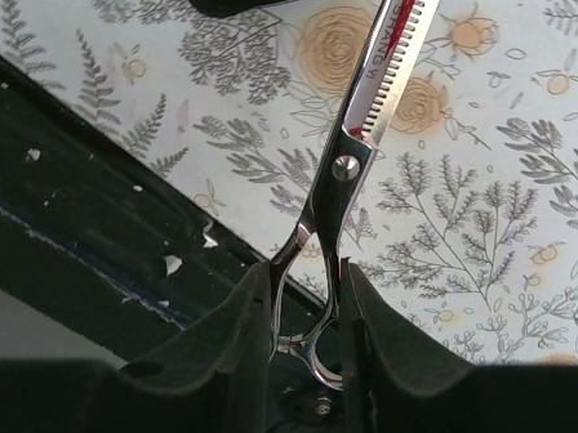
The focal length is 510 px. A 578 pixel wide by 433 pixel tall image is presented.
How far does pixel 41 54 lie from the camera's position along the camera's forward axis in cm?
22.5

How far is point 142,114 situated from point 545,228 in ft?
0.700

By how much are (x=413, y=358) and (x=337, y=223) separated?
0.061 m

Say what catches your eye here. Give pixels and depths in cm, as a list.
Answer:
- scissors [381, 85]: 11.4 cm

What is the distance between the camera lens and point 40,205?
0.275 m

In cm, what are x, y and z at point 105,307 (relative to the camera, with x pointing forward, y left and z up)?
(31.2, 11.1, -5.5)

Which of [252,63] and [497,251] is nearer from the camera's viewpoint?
[252,63]

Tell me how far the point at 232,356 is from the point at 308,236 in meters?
0.063

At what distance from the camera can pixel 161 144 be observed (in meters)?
0.247

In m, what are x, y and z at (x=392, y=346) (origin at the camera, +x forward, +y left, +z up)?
(0.085, -0.017, -0.022)

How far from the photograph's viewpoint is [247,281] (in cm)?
12.5

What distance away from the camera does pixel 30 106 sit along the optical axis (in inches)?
9.59

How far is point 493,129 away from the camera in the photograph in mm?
233

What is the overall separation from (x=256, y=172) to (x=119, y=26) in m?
0.089

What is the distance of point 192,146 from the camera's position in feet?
0.810

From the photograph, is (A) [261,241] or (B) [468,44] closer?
(B) [468,44]

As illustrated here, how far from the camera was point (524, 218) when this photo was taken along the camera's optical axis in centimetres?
26.1

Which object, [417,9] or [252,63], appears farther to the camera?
[252,63]
